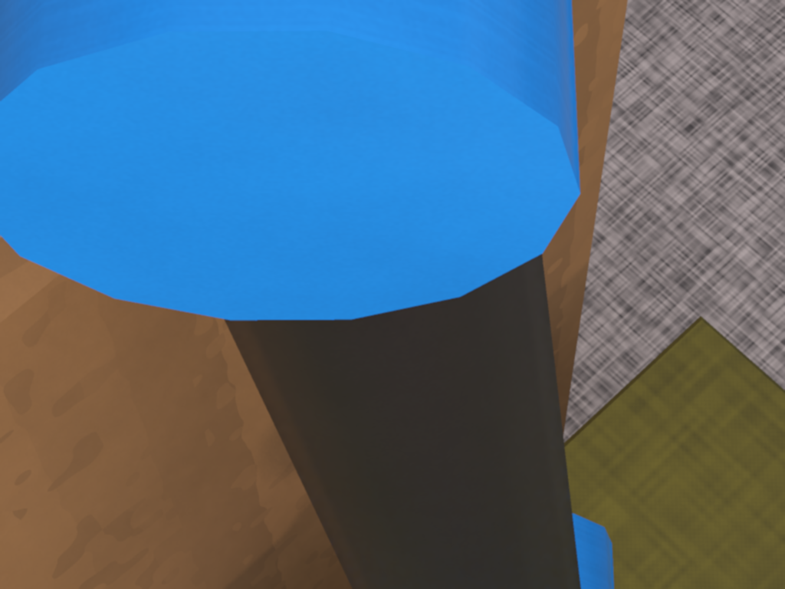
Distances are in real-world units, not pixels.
1. How far does point [488, 217] sit from point [208, 97]?
0.043 m
2. Depth ordering question: point [445, 278] in front of point [118, 89] relative to the camera?
no
3. Find the distance between point [84, 197] and the camera.
0.240 m
4. Compute the depth of point [208, 97] in camera coordinates.
0.219 m
